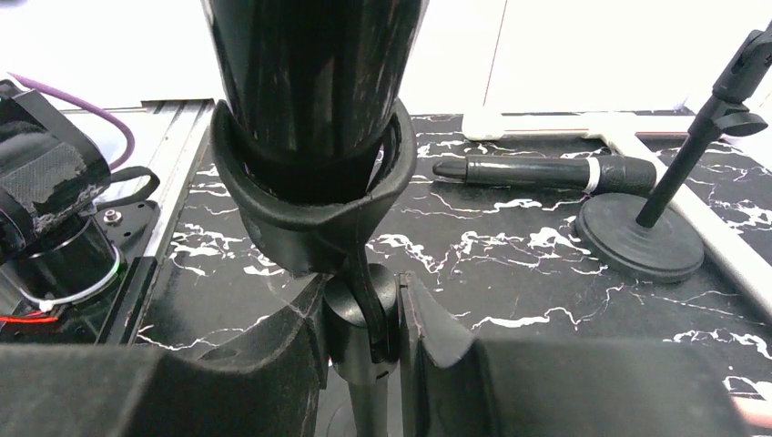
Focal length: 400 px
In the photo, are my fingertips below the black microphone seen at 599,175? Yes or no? Yes.
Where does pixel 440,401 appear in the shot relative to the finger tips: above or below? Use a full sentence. In the shot, pixel 440,401 is below the finger tips.
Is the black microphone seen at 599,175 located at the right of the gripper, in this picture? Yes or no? Yes.
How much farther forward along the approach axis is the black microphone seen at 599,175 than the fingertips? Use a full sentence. In the gripper's forward direction, the gap from the tips to the black microphone seen at 599,175 measures 22.0 cm.
